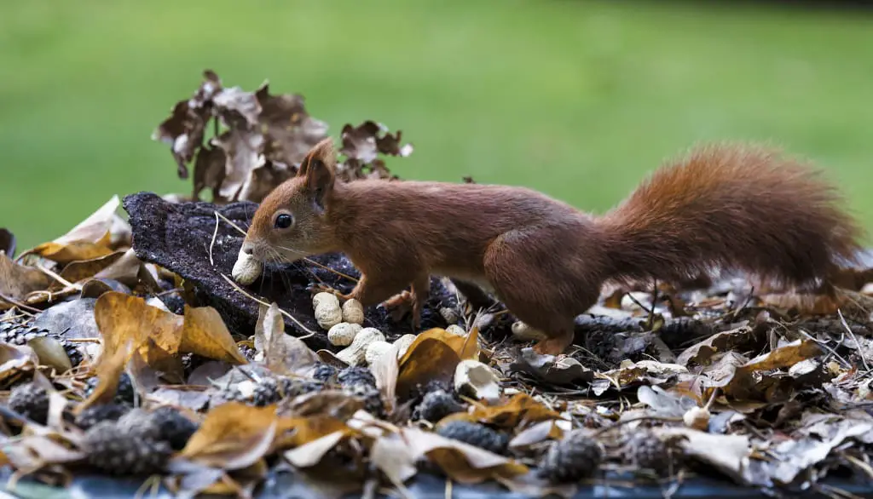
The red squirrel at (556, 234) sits 84 cm from the camera.
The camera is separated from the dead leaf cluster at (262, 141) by 101 cm.
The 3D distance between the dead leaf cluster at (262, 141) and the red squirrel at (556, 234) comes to 27 cm.
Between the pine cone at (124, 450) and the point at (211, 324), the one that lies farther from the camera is the point at (211, 324).
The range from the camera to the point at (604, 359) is 84 cm.
